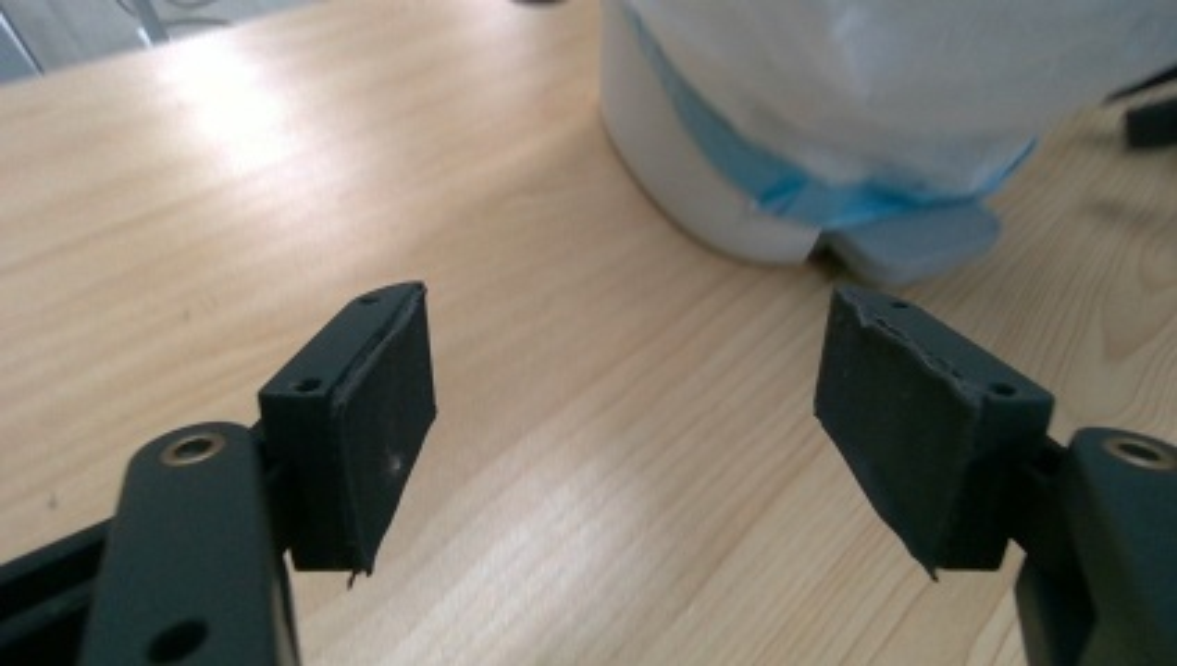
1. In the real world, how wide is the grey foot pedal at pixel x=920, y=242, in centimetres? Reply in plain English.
The grey foot pedal at pixel x=920, y=242 is approximately 2.7 centimetres in width.
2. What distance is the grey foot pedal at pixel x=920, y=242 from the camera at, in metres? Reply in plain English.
From where the picture was taken, the grey foot pedal at pixel x=920, y=242 is about 0.238 metres away.
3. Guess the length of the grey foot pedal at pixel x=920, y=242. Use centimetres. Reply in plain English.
Taking its longest dimension, the grey foot pedal at pixel x=920, y=242 measures about 6.6 centimetres.
